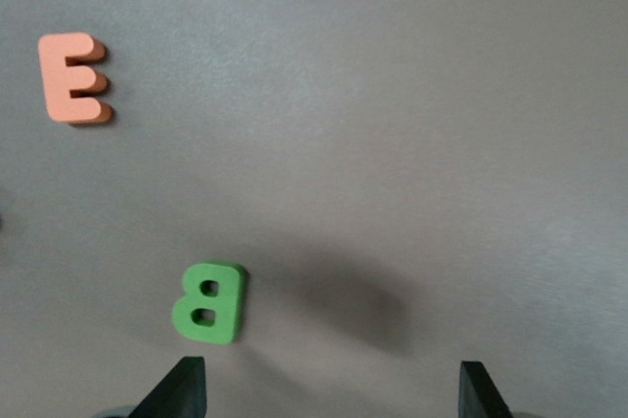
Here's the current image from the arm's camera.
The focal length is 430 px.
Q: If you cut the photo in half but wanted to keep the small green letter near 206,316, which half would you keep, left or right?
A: Left
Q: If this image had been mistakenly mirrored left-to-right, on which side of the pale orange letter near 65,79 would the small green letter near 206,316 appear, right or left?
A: Left
